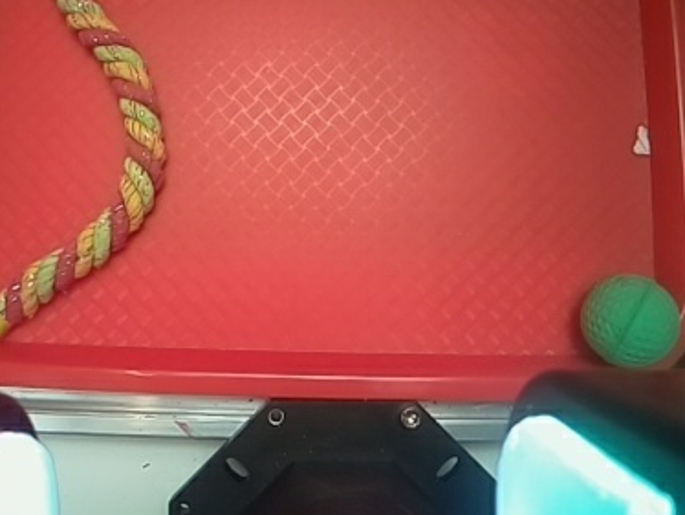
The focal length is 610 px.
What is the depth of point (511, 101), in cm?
30.4
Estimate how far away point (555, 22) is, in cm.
30.8
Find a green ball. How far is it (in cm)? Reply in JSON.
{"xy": [632, 321], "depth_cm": 27.1}
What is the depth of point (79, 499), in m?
0.29
